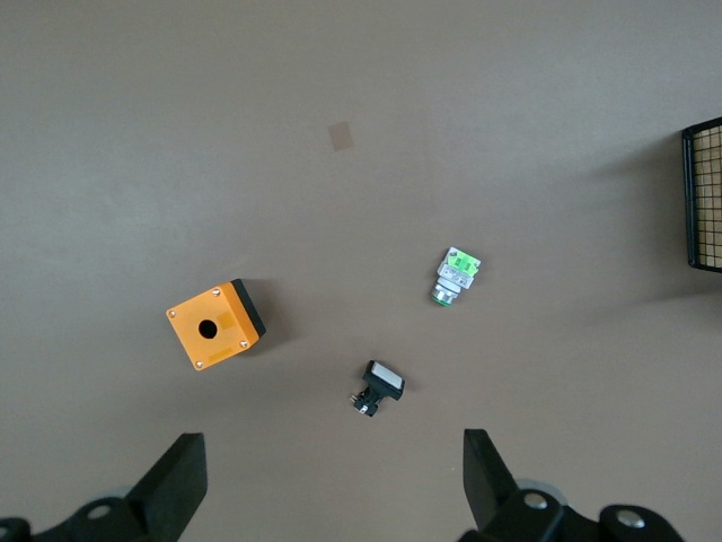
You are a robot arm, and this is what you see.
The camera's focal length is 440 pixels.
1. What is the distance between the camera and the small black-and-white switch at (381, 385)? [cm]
About 51.3 cm
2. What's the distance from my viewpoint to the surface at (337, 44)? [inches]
About 19.4 in
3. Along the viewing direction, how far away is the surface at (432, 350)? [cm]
About 53.8 cm
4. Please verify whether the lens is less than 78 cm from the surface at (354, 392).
Yes
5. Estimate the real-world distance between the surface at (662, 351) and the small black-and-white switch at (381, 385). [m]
About 0.340 m
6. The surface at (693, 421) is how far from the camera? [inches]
About 20.9 in
